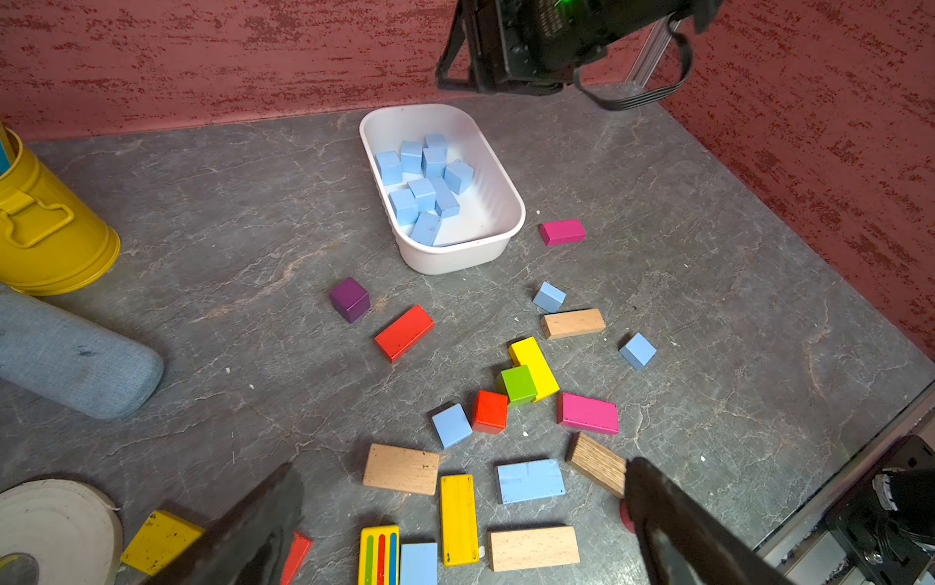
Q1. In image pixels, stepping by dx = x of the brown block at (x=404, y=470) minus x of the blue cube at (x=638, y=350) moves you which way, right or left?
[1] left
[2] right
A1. 1

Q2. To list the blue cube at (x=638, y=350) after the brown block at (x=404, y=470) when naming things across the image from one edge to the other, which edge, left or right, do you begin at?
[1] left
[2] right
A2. 1

